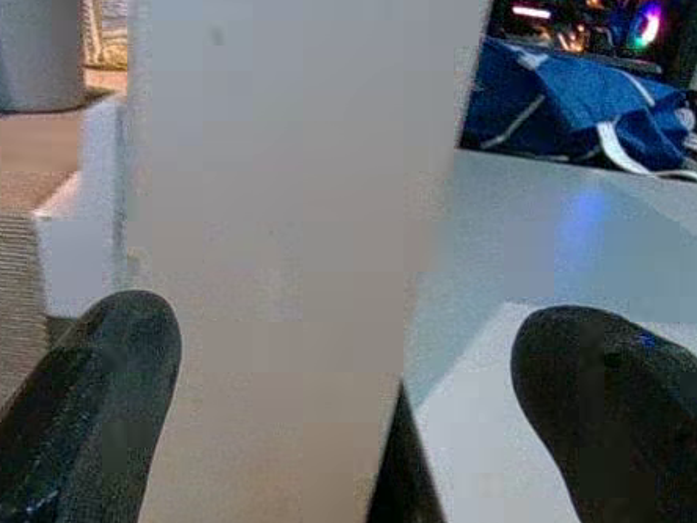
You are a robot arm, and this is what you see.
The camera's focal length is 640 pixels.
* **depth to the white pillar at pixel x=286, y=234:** 0.182m
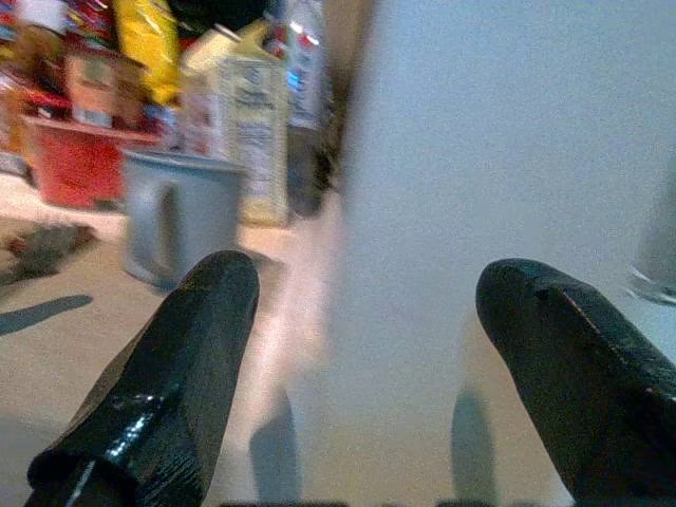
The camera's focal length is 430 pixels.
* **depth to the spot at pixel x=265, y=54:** 0.436m
